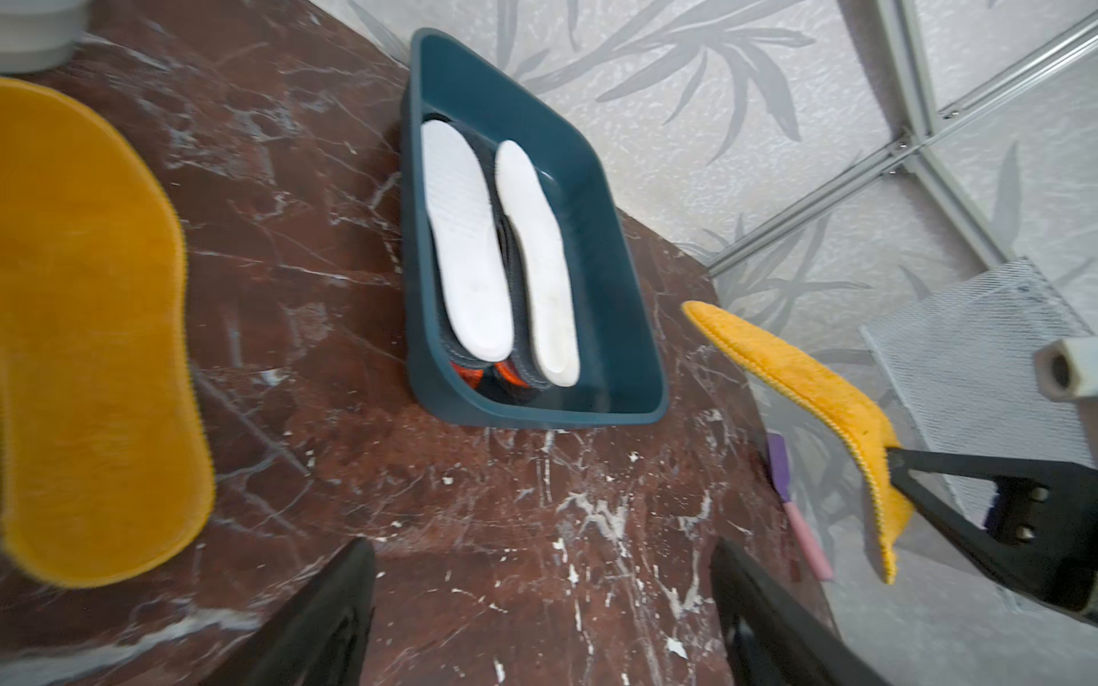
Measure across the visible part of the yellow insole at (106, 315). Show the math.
Actual size ~ 22.4 cm
Endpoints: (106, 123), (106, 583)
Size in pixels = 583 - 123 = 460 px
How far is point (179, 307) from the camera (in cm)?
20.3
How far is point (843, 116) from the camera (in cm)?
60.6
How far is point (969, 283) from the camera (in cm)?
52.4
